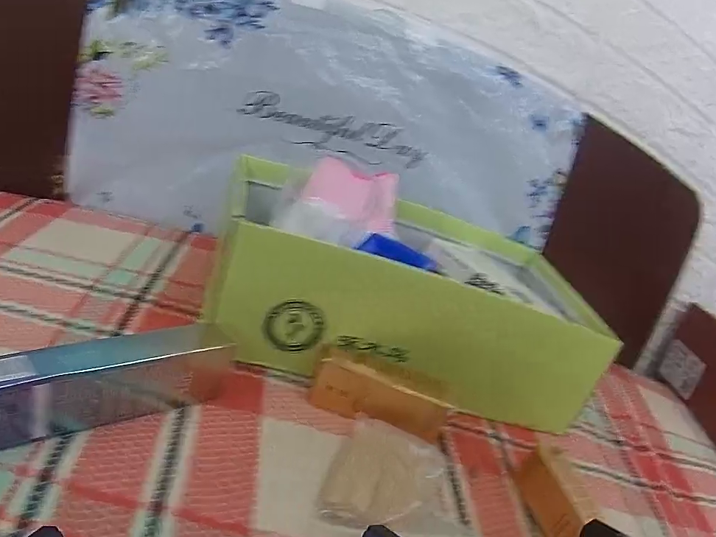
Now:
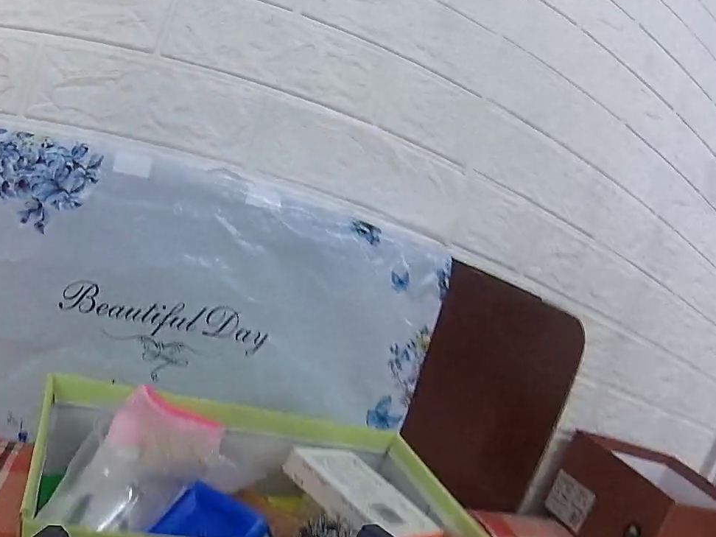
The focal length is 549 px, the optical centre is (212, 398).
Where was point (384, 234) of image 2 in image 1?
[525, 81]
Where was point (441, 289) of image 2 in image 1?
[576, 137]
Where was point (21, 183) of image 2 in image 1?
[209, 7]
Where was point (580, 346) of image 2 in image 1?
[699, 221]
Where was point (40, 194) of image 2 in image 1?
[226, 17]
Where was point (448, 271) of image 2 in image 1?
[582, 123]
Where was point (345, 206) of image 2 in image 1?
[491, 54]
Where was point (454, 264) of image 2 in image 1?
[587, 117]
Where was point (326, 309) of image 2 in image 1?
[476, 137]
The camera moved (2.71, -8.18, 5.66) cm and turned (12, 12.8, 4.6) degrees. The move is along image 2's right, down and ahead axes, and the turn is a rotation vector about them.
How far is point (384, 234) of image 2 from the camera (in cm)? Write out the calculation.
Same point in image 1: (525, 81)
Lens distortion: too large to triangulate
Depth ≈ 43.2 cm
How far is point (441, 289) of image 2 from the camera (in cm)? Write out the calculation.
Same point in image 1: (576, 137)
Lens distortion: too large to triangulate
Depth ≈ 45.2 cm
